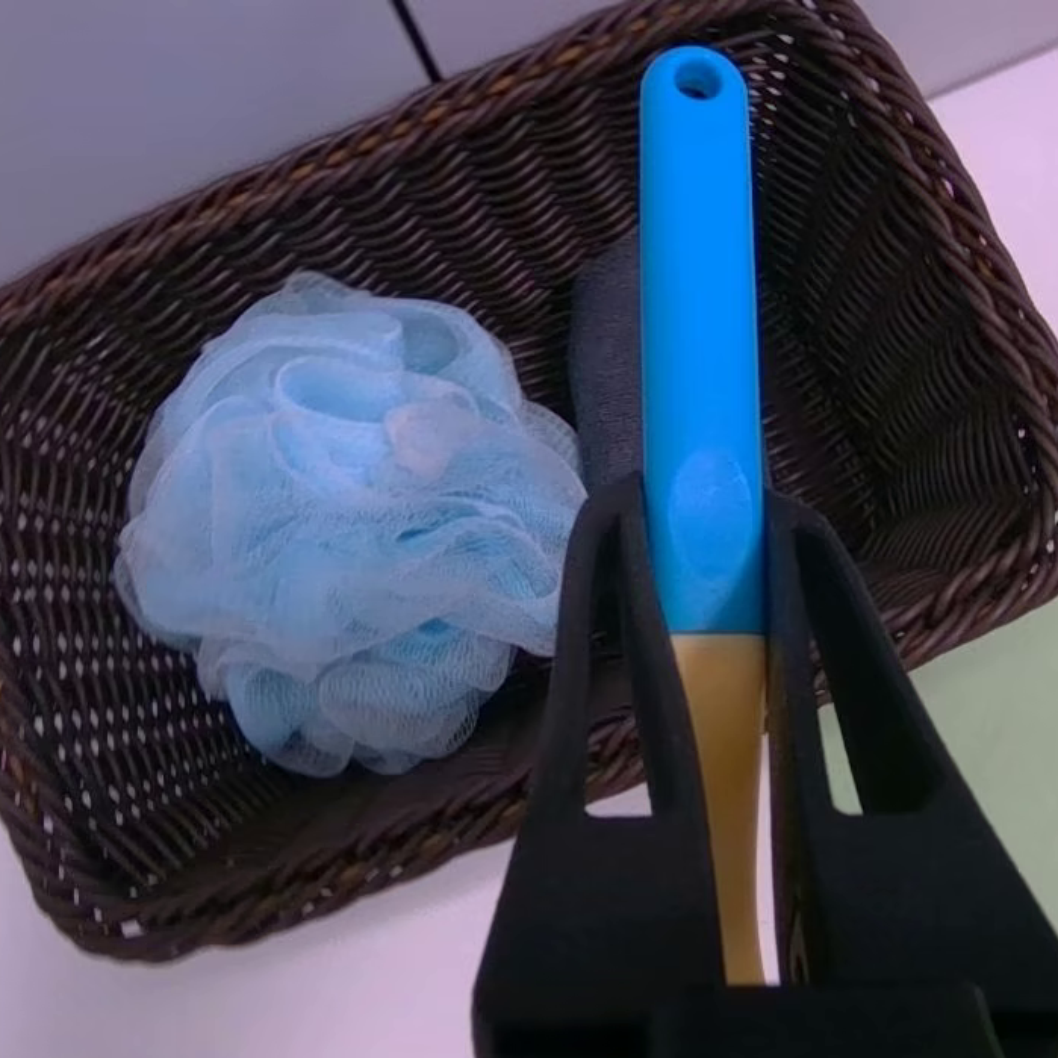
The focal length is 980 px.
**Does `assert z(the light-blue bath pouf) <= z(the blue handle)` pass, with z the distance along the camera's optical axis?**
no

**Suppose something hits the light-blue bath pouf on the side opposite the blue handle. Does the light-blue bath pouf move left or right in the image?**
right

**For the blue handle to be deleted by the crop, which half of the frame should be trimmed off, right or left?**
right

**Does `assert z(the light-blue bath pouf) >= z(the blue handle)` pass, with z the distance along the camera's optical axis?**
yes

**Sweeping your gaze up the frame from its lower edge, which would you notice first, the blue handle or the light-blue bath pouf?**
the light-blue bath pouf

